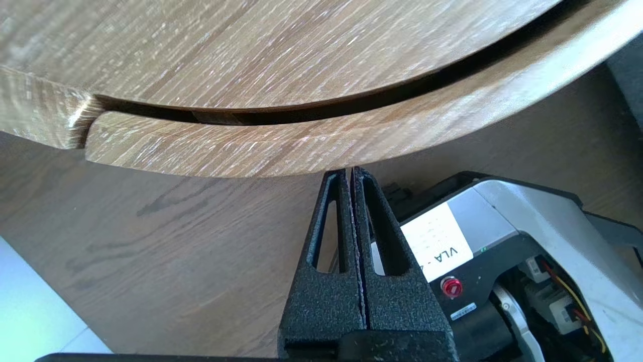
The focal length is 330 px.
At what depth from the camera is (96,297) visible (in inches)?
31.85

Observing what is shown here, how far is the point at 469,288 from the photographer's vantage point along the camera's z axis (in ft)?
1.65

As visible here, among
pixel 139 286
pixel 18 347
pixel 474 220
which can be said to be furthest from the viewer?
pixel 139 286

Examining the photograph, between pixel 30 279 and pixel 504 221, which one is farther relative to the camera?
pixel 30 279

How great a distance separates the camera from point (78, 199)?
767 millimetres

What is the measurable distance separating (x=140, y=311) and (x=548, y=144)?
1047 millimetres

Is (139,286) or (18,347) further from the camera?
(139,286)

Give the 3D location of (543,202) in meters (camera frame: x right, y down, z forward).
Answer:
(0.340, 0.025, 0.496)

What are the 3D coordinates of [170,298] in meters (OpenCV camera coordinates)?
(-0.373, 0.280, 0.809)

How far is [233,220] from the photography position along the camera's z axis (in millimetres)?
771

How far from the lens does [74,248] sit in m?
0.79

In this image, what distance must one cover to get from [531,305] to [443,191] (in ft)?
1.11

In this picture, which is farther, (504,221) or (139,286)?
(139,286)

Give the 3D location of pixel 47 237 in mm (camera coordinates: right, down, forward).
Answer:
(-657, 123, 783)

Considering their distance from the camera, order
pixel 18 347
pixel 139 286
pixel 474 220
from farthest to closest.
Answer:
pixel 139 286 → pixel 18 347 → pixel 474 220

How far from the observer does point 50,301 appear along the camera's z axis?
2.550 feet

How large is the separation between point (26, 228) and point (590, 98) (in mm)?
1329

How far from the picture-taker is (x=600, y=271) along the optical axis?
0.51m

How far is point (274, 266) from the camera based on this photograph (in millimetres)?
793

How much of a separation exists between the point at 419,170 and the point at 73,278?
0.87 meters

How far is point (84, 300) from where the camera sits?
810 millimetres

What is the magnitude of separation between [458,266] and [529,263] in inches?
8.31

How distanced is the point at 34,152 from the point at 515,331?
106.7 centimetres
